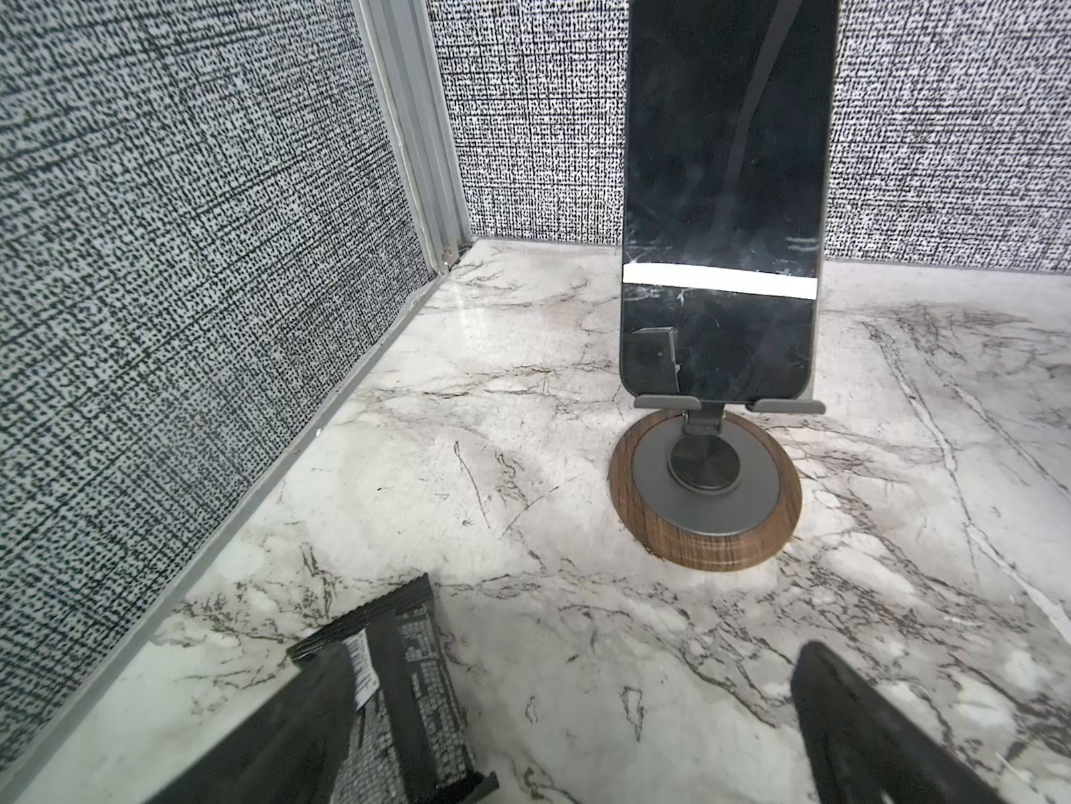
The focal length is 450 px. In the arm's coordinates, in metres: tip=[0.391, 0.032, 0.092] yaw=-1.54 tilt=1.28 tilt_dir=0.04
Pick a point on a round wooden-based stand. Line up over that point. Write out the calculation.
Round wooden-based stand: pixel (719, 551)
Spot straight below the gripper: (581, 772)
Offset right in the picture ≈ 0.064 m
Offset up in the picture ≈ 0.072 m
Picture right, in the arm's axes = (cos(yaw), sin(yaw)) = (cos(-1.54), sin(-1.54)) = (0.031, -1.000)
Picture up, in the arm's axes = (-sin(yaw), cos(yaw)) = (1.000, 0.031)
Move = offset right · picture right + offset up · picture up = 0.064 · (0.031, -1.000) + 0.072 · (1.000, 0.031) = (0.074, -0.062) m
Goal = tip + move = (0.391, 0.032) + (0.074, -0.062) = (0.465, -0.030) m
Distance to move = √(0.074² + (-0.062)²) = 0.097 m
Lined up already (within 0.02 m)? 0.097 ≥ 0.02, so no
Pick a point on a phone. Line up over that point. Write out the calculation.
Phone: pixel (732, 62)
Spot straight below the gripper: (581, 772)
Offset right in the picture ≈ 0.064 m
Offset up in the picture ≈ 0.160 m
Picture right, in the arm's axes = (cos(yaw), sin(yaw)) = (cos(-1.54), sin(-1.54)) = (0.031, -1.000)
Picture up, in the arm's axes = (-sin(yaw), cos(yaw)) = (1.000, 0.031)
Move = offset right · picture right + offset up · picture up = 0.064 · (0.031, -1.000) + 0.160 · (1.000, 0.031) = (0.162, -0.059) m
Goal = tip + move = (0.391, 0.032) + (0.162, -0.059) = (0.553, -0.027) m
Distance to move = √(0.162² + (-0.059)²) = 0.172 m
Lined up already (within 0.02 m)? 0.172 ≥ 0.02, so no
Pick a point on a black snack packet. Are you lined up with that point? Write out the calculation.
Black snack packet: pixel (344, 715)
Spot straight below the gripper: (581, 772)
Offset right in the picture ≈ -0.045 m
Offset up in the picture ≈ -0.006 m (as if seen from straight overhead; perspective puts the point's pixel above the landing spot)
Picture right, in the arm's axes = (cos(yaw), sin(yaw)) = (cos(-1.54), sin(-1.54)) = (0.031, -1.000)
Picture up, in the arm's axes = (-sin(yaw), cos(yaw)) = (1.000, 0.031)
Move = offset right · picture right + offset up · picture up = -0.045 · (0.031, -1.000) + (-0.006) · (1.000, 0.031) = (-0.007, 0.045) m
Goal = tip + move = (0.391, 0.032) + (-0.007, 0.045) = (0.384, 0.077) m
Distance to move = √((-0.007)² + 0.045²) = 0.046 m
Lined up (within 0.02 m)? 0.046 ≥ 0.02, so no
